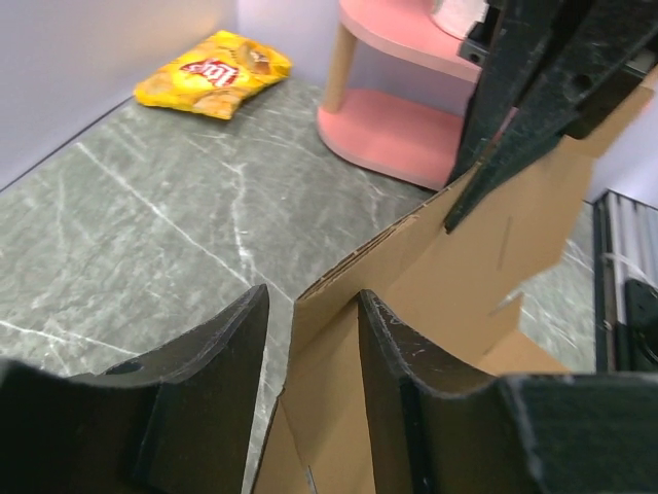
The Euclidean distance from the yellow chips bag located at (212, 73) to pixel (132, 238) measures 0.285 m.
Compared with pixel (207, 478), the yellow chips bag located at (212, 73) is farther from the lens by 0.509 m.
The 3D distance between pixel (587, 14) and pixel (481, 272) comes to 0.165 m.
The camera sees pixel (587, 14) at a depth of 0.132 m.
